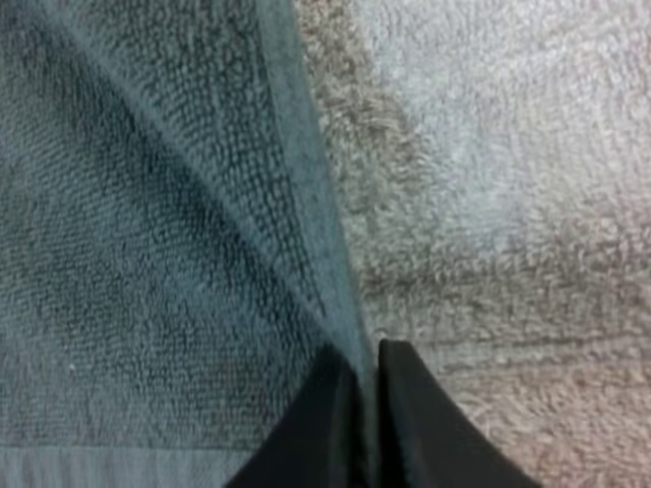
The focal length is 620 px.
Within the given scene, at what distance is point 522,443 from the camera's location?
13.9 cm

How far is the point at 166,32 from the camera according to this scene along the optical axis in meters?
0.141

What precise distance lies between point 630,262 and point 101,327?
0.128 m

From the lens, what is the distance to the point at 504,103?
0.461 ft

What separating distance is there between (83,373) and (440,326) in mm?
94

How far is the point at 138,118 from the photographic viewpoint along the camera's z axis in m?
0.154

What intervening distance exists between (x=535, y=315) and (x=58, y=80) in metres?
0.133

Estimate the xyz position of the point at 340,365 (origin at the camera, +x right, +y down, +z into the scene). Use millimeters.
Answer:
(1, 16, 87)

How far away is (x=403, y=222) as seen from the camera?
0.489 feet

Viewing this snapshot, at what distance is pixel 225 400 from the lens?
0.148 metres

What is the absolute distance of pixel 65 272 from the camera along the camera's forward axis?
166mm

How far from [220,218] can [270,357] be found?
0.035m

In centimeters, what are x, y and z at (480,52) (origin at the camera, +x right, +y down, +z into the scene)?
(3.4, -4.6, 14.2)

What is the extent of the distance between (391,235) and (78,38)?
93 millimetres

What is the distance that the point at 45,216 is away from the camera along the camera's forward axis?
0.168 m

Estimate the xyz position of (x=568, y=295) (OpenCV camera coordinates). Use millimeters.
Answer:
(51, 9, 135)

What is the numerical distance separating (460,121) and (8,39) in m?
0.123

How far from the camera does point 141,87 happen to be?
147mm
